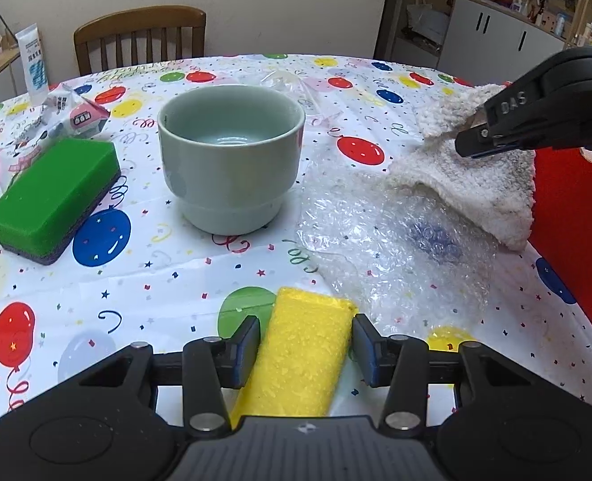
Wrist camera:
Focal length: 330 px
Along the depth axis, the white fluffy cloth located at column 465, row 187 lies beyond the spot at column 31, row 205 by 3.1 inches.
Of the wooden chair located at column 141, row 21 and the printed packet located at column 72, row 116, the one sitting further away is the wooden chair.
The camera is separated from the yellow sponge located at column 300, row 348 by 5.2 inches.
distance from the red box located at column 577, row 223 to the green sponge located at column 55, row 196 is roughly 15.3 inches
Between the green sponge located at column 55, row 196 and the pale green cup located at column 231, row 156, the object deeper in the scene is the green sponge.
